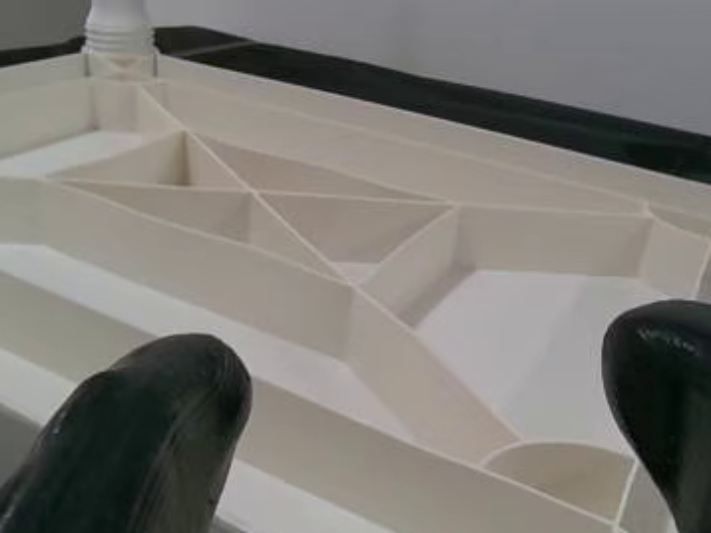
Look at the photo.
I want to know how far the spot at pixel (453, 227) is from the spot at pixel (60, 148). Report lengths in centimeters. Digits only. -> 28.1
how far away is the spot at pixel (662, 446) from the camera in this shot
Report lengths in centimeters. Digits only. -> 9.0
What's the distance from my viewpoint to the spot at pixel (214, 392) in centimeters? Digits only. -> 9.1
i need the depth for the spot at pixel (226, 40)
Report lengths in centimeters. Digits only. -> 84.8
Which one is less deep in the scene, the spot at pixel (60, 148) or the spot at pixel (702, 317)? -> spot at pixel (702, 317)
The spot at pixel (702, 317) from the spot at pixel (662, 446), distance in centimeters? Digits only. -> 1.5
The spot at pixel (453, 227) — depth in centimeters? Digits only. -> 36.9
